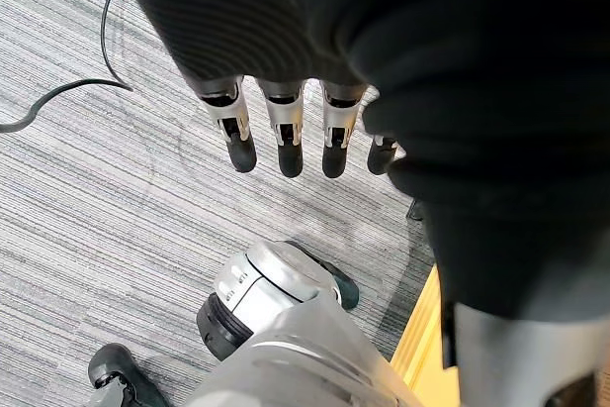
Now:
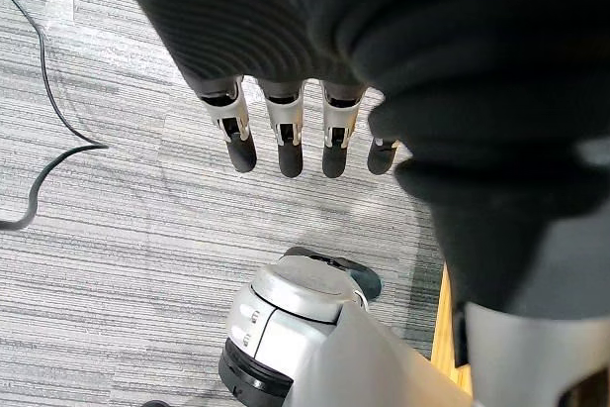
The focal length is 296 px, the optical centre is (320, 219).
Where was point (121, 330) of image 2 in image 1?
[108, 269]
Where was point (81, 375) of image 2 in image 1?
[58, 300]
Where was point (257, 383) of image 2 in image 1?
[228, 336]
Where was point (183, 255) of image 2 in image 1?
[185, 218]
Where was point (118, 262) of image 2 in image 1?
[124, 207]
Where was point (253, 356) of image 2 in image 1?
[231, 310]
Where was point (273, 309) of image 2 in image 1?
[259, 276]
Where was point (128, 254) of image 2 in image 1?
[135, 201]
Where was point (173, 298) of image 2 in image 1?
[164, 255]
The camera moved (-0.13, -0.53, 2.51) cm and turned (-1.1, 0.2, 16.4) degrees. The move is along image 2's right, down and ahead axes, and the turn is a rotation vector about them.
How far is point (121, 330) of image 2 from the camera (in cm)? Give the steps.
Same point in image 1: (108, 269)
Lens distortion: small
With the camera's turn undone = (108, 269) rotated by (1.1, -0.2, -16.4) degrees = (129, 321)
Parallax in y = 321 - 330 = -9 px, too small to triangulate
Estimated depth ~ 49.9 cm
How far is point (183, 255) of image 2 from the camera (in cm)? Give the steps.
Same point in image 1: (185, 218)
Lens distortion: small
With the camera's turn undone = (185, 218) rotated by (1.1, -0.2, -16.4) degrees = (188, 251)
Parallax in x = 188 - 183 = 5 px, too small to triangulate
Estimated depth ~ 50.9 cm
